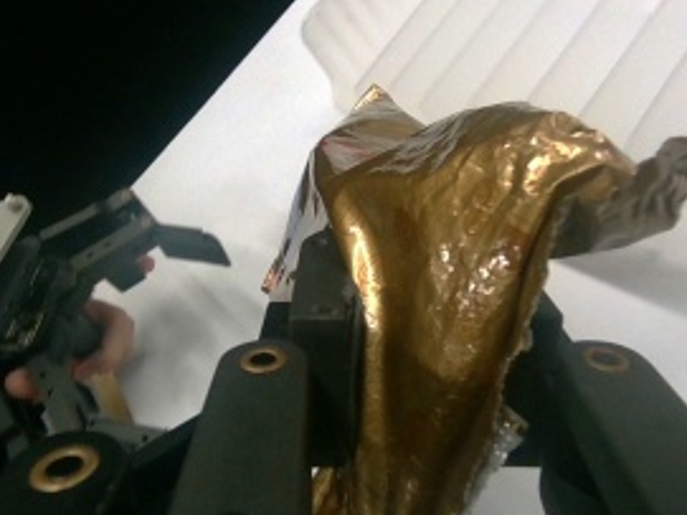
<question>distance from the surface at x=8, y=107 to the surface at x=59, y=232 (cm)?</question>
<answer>around 29.0 cm</answer>
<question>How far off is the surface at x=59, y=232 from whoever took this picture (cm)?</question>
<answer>around 29.2 cm</answer>
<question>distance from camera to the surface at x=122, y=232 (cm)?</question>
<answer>around 29.6 cm</answer>
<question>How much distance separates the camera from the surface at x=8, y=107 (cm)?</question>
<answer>around 50.2 cm</answer>
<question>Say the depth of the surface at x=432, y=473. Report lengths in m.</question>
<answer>around 0.075 m</answer>
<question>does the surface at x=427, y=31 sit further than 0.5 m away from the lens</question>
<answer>no</answer>
